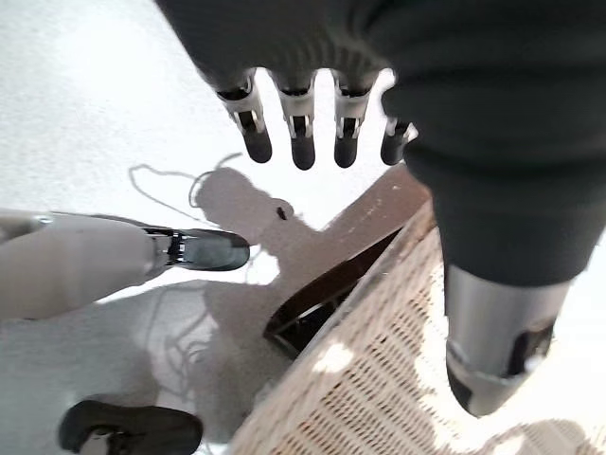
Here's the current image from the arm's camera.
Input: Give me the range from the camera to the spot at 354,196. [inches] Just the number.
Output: 22.2
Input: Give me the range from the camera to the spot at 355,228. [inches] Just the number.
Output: 22.2
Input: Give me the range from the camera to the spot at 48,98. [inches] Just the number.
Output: 17.2
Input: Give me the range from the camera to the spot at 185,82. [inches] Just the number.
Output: 19.2
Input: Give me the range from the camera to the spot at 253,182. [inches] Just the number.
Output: 20.3
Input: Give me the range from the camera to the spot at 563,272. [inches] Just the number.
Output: 2.3
